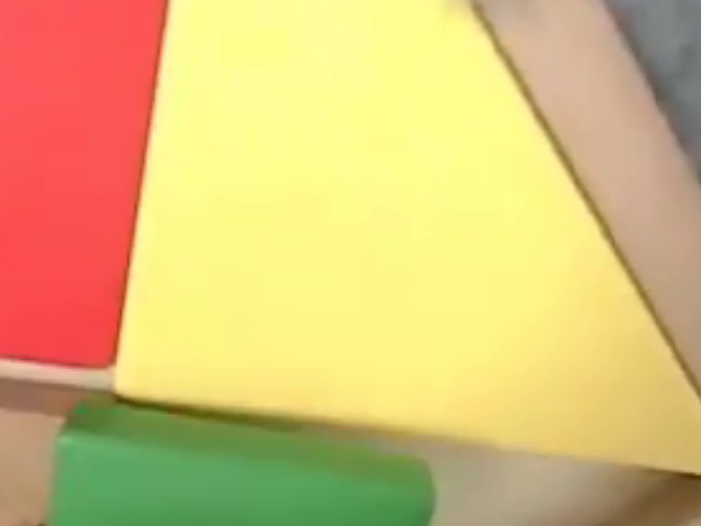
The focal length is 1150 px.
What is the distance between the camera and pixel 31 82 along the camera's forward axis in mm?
107

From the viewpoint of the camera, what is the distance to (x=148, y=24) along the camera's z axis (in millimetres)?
108

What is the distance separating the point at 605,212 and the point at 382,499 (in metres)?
0.04

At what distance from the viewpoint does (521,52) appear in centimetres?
11.5

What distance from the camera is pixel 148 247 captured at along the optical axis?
0.11 m

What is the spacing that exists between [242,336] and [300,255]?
0.01 m

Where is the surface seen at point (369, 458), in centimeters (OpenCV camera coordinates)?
(0.2, 2.0, 11.8)

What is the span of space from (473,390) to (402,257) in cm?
1.7

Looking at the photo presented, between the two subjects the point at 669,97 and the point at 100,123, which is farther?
the point at 669,97

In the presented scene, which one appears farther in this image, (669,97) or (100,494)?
(669,97)

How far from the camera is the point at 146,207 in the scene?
112mm

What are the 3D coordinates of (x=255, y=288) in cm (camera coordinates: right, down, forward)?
(-0.9, 0.2, 11.6)

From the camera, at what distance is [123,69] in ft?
0.35

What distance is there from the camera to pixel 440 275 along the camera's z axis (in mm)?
120

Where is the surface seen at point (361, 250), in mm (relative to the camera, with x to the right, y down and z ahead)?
(1, -1, 117)

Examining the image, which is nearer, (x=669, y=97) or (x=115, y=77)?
(x=115, y=77)

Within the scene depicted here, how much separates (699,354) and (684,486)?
0.02 m

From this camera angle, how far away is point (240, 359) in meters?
0.12

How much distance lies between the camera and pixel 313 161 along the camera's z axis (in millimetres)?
114
